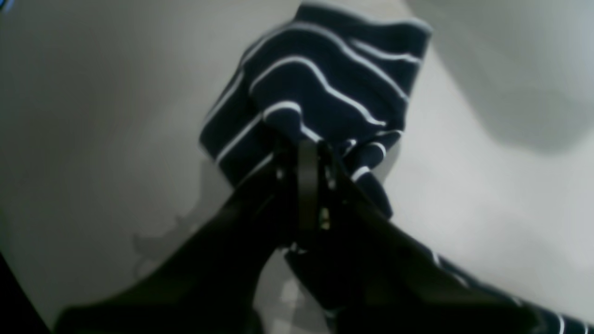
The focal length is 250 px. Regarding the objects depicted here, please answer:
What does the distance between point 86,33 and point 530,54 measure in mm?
405

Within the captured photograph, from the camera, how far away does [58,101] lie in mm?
257

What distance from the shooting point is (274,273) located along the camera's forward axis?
18.4cm

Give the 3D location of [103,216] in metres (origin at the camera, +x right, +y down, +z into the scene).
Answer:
(-0.177, 0.042, 0.222)

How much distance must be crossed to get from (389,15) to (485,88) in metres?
0.091

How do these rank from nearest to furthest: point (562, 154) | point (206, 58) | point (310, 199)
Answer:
1. point (310, 199)
2. point (562, 154)
3. point (206, 58)

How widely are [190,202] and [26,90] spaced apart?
24.9 centimetres

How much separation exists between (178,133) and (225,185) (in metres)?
0.066

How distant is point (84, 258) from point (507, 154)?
34.5 centimetres

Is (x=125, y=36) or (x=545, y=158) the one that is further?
(x=125, y=36)

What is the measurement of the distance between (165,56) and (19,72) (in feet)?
0.649

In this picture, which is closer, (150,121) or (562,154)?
(562,154)

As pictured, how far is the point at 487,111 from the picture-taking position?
0.174m

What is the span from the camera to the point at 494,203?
165 mm

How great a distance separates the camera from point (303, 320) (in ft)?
0.573

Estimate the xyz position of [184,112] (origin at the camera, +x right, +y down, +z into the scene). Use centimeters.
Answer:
(-10.4, -5.1, 22.3)

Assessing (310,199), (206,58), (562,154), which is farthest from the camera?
(206,58)

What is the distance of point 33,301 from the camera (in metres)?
0.224

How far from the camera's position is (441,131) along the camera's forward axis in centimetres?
17.8

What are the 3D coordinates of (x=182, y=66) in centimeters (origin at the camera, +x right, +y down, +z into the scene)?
(-11.0, -9.5, 23.1)

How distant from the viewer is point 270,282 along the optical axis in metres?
0.184

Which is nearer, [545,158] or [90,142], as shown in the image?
[545,158]

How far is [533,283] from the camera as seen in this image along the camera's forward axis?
154 millimetres
